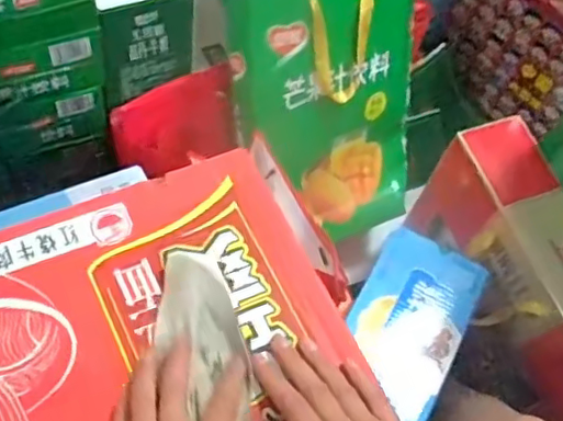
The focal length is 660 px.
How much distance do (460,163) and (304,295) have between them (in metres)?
0.542

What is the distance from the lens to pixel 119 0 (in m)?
0.831

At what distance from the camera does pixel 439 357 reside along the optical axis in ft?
2.628

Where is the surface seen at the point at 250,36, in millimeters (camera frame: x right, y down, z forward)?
(-44, -233, 921)

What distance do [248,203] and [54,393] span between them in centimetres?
22.3

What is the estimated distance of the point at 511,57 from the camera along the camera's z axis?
3.935 ft

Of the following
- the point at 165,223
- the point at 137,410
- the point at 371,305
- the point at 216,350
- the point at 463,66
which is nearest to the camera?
the point at 137,410

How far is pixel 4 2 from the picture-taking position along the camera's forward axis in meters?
0.719

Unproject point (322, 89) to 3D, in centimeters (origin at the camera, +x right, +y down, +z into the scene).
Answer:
(5.6, -17.1, 97.3)

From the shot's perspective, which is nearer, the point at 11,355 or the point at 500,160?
the point at 11,355

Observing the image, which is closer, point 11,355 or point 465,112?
point 11,355

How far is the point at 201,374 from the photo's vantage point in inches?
18.26

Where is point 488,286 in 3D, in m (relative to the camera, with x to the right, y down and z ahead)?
(0.313, 0.119, 1.011)

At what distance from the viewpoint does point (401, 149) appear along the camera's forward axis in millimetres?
1168

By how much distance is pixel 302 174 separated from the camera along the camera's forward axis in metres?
1.022

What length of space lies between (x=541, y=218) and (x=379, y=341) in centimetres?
29.5

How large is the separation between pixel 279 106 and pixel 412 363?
0.405m

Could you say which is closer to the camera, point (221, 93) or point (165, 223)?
point (165, 223)

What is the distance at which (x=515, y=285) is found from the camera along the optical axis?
37.39 inches

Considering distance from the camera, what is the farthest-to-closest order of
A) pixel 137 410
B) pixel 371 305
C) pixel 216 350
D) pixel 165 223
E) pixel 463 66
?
1. pixel 463 66
2. pixel 371 305
3. pixel 165 223
4. pixel 216 350
5. pixel 137 410

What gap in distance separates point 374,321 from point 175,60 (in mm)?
445

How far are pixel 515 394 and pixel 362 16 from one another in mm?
575

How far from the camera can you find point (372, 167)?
3.733 feet
